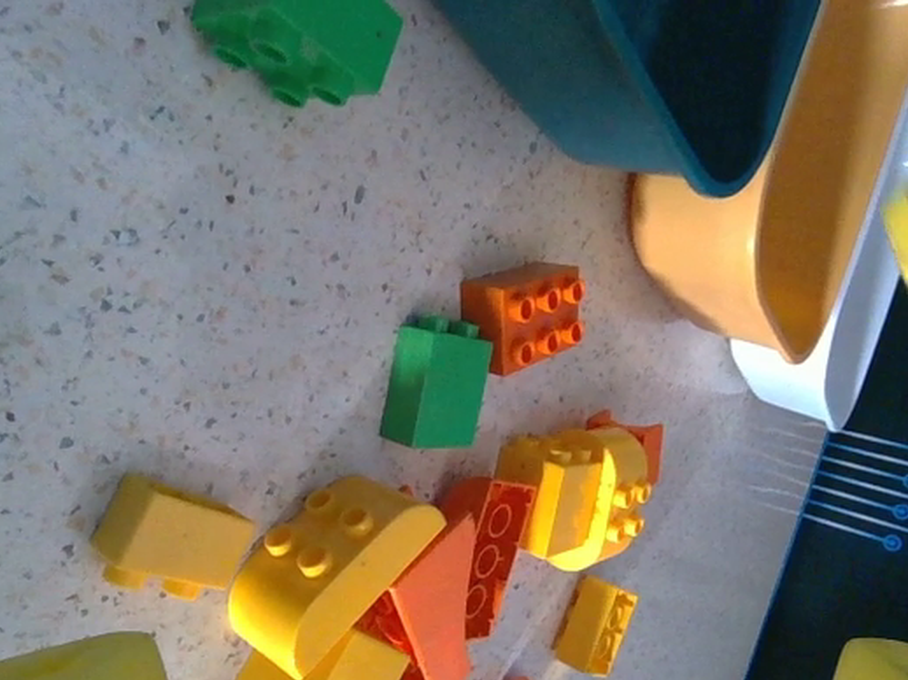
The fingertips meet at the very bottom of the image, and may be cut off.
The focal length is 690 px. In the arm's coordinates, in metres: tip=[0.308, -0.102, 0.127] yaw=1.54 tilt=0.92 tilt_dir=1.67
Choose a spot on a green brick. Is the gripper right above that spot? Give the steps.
Green brick: pixel (325, 51)
Spot straight below the gripper: (110, 457)
Error right in the image ~ 0.047 m
Error up in the image ~ 0.087 m
Image right, in the arm's axes = (cos(yaw), sin(yaw)) = (cos(1.54), sin(1.54)) = (0.031, 1.000)
Image up, in the arm's axes = (-sin(yaw), cos(yaw)) = (-1.000, 0.031)
Move = error right * image right + error up * image up = 0.047 * (0.031, 1.000) + 0.087 * (-1.000, 0.031) = (-0.086, 0.050) m
Target = tip + move = (0.308, -0.102) + (-0.086, 0.050) = (0.222, -0.052) m
Length of the move = sqrt((-0.086)**2 + 0.050**2) = 0.099 m
Lined up (within 0.02 m)? 0.099 >= 0.02, so no
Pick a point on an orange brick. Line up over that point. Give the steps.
Orange brick: pixel (524, 307)
Spot straight below the gripper: (110, 457)
Error right in the image ~ 0.136 m
Error up in the image ~ 0.016 m
Image right, in the arm's axes = (cos(yaw), sin(yaw)) = (cos(1.54), sin(1.54)) = (0.031, 1.000)
Image up, in the arm's axes = (-sin(yaw), cos(yaw)) = (-1.000, 0.031)
Move = error right * image right + error up * image up = 0.136 * (0.031, 1.000) + 0.016 * (-1.000, 0.031) = (-0.012, 0.136) m
Target = tip + move = (0.308, -0.102) + (-0.012, 0.136) = (0.296, 0.034) m
Length of the move = sqrt((-0.012)**2 + 0.136**2) = 0.137 m
Lined up to begin with (within 0.02 m)? 0.137 >= 0.02, so no
